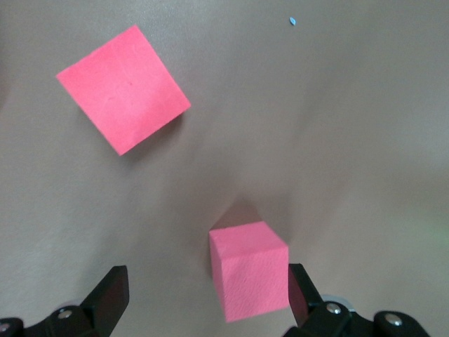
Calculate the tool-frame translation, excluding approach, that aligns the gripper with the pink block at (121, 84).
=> Left 5.7 cm, up 11.3 cm.
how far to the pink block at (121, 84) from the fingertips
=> Approximately 12.9 cm.
